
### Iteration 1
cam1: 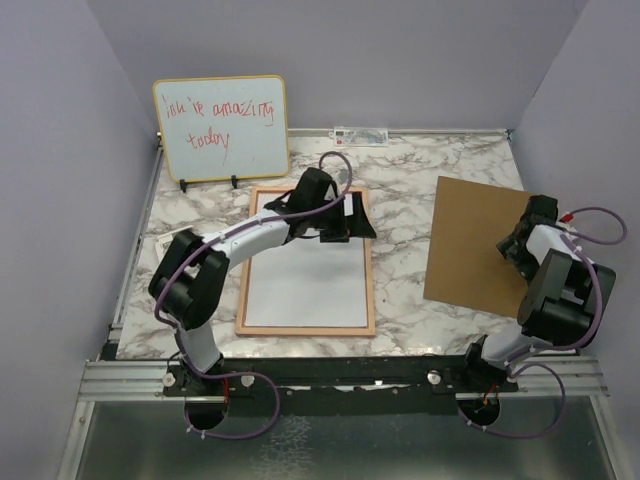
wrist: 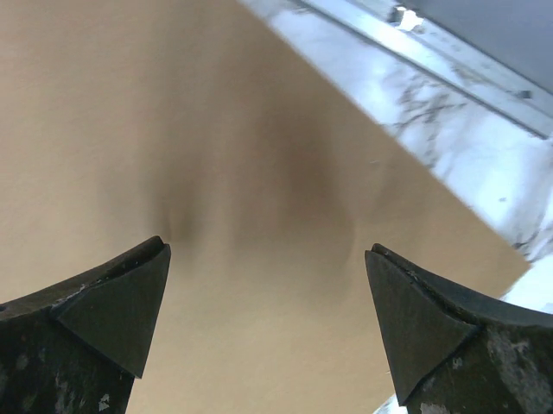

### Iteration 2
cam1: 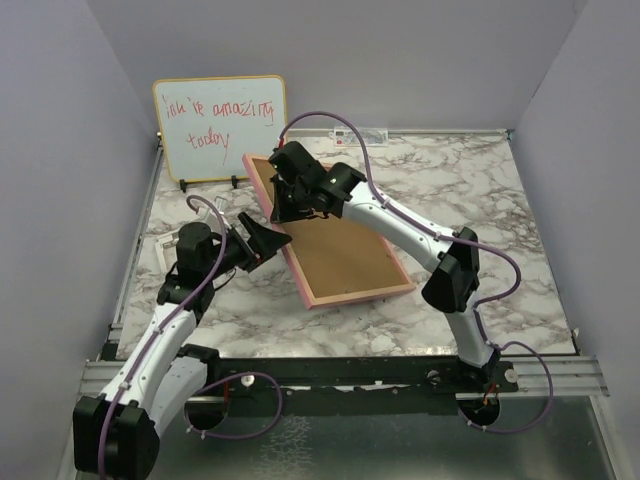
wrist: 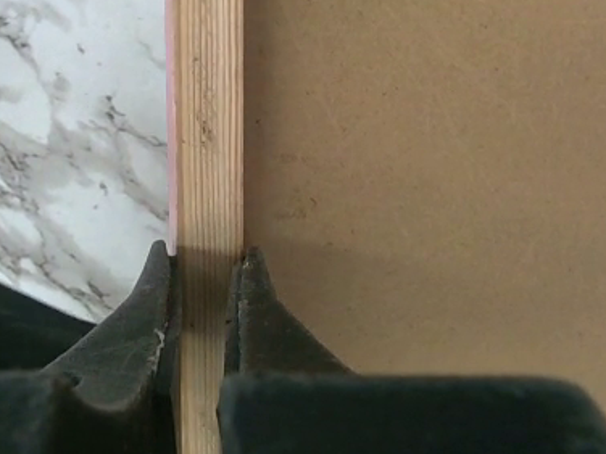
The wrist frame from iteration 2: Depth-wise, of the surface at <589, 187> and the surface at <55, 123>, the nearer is the surface at <589, 187>.
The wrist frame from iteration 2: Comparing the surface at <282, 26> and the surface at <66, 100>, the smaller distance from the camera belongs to the surface at <282, 26>.
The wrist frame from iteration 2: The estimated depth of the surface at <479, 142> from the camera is 147 millimetres.
